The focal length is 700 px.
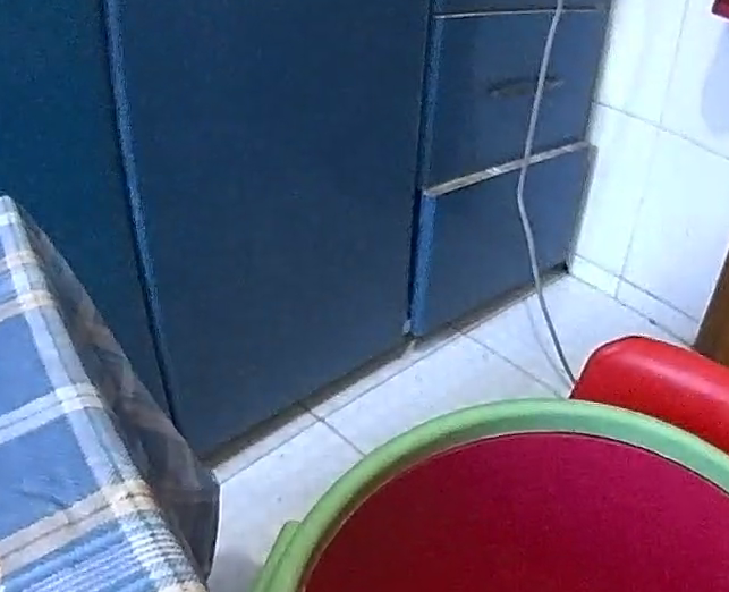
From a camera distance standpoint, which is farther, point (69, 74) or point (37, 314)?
point (69, 74)

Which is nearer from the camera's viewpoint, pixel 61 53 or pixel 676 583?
pixel 676 583

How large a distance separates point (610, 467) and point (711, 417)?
0.233ft

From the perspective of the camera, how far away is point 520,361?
3.524 ft

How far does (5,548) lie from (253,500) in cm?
71.8

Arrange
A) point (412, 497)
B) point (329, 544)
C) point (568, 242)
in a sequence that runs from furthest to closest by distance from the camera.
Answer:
point (568, 242), point (412, 497), point (329, 544)

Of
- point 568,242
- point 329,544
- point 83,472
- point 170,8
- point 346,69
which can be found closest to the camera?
point 83,472

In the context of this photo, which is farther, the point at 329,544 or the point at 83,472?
the point at 329,544

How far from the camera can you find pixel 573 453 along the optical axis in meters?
0.292

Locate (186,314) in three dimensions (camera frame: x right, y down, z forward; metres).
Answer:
(-0.190, 0.014, 0.739)

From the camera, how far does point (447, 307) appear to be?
1.068 m

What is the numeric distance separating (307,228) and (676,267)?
2.155 feet

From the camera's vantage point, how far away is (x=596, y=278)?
4.046 feet

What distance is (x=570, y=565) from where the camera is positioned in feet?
1.028

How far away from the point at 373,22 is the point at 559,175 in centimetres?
49.0

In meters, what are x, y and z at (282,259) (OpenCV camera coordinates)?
(-0.093, -0.044, 0.803)

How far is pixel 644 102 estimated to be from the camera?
1034mm

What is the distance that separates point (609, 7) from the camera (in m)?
0.989

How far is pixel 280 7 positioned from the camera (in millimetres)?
641

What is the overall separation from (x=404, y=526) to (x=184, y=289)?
1.654 feet

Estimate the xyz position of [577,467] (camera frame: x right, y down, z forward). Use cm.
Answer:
(9.5, 7.4, 29.4)

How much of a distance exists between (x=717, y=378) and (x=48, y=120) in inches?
20.67

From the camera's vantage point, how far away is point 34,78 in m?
0.511
